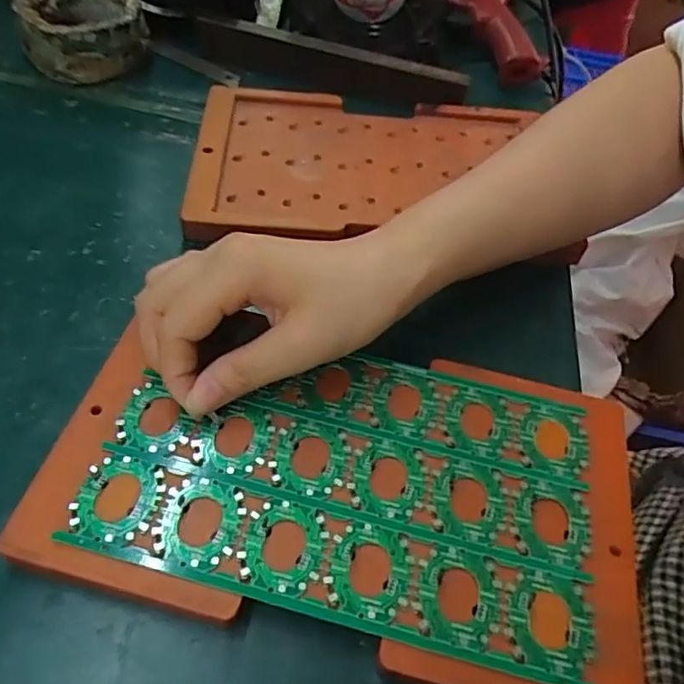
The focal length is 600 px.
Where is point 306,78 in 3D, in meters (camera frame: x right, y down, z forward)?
(-0.027, -0.199, 0.449)

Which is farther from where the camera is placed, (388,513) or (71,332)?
(71,332)

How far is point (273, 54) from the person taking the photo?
1.460ft

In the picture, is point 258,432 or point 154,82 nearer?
point 258,432

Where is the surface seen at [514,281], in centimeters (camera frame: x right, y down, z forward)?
(10.2, -3.6, 35.5)

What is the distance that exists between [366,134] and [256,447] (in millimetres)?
248

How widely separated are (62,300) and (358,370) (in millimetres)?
160

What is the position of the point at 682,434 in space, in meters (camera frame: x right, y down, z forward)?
(0.491, 0.133, 0.869)

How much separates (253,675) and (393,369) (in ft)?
0.46

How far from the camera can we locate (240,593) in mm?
219

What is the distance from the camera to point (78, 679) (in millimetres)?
210

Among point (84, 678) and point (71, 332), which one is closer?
point (84, 678)

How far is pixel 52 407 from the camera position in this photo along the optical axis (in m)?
0.27

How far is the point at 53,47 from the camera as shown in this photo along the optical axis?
40.5 cm

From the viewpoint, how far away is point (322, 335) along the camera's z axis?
24.9 centimetres

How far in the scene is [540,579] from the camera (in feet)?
0.76

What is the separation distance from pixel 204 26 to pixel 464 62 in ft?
0.69

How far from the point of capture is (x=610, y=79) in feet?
1.05

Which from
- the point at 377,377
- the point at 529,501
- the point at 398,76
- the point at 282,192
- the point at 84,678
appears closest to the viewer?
the point at 84,678

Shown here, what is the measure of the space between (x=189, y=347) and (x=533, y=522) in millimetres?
159

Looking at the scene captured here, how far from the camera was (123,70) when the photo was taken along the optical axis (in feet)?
1.40

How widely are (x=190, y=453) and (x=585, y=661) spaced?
169 mm

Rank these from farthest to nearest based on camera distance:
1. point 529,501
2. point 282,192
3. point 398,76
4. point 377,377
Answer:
point 398,76 > point 282,192 > point 377,377 > point 529,501
